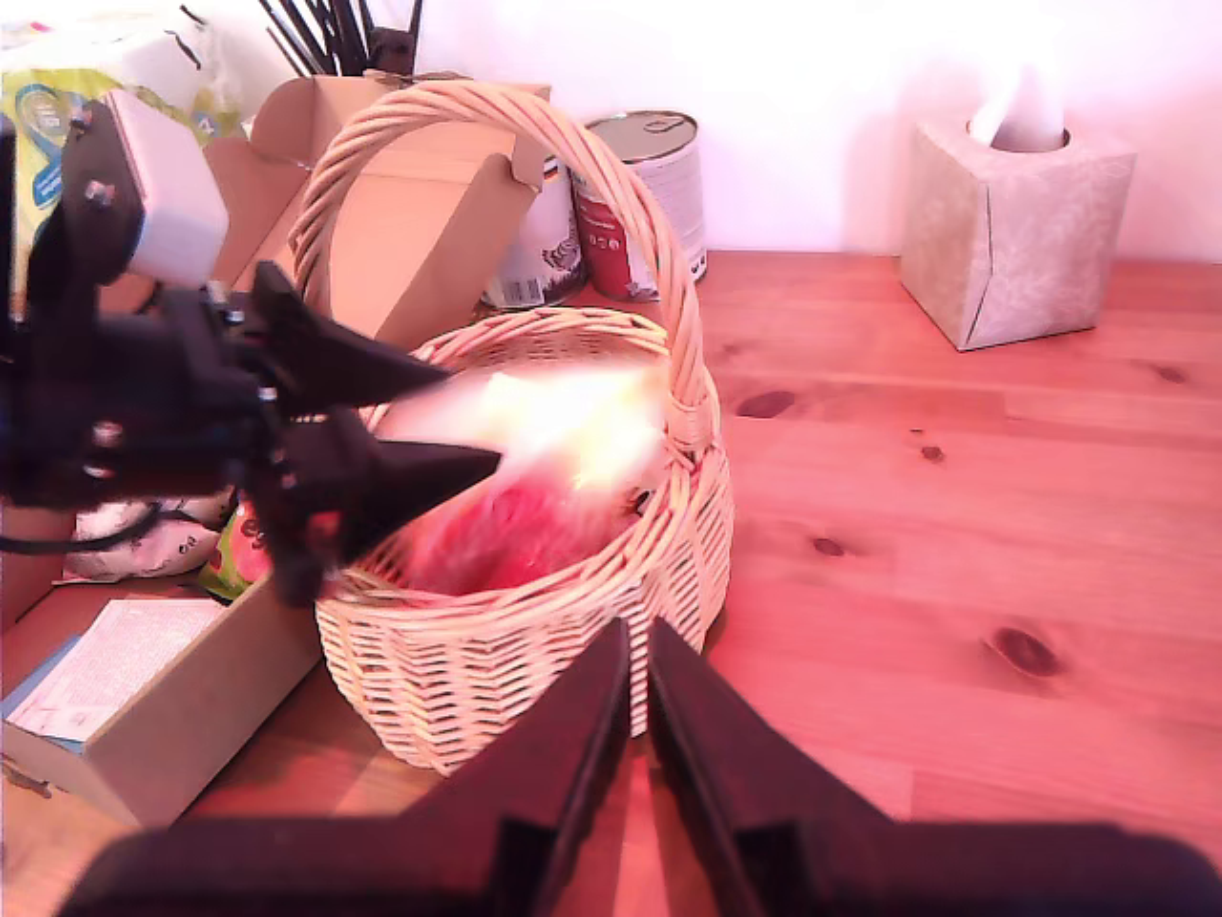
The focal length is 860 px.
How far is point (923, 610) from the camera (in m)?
0.42
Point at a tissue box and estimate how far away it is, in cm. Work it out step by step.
Location: (1011, 232)
Endpoints: (904, 229), (1110, 261)
Apparent span = √((1110 − 904)² + (261 − 229)²) = 208 px
True span ≈ 13.8 cm
Distance = focal length × true span ÷ apparent span = 860 × 13.8 ÷ 208 = 57.1 cm
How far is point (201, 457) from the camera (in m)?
0.27
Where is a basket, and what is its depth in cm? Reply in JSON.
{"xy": [516, 669], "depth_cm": 32.3}
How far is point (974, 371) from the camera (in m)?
0.57
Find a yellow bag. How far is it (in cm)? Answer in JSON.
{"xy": [545, 411], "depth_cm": 41.3}
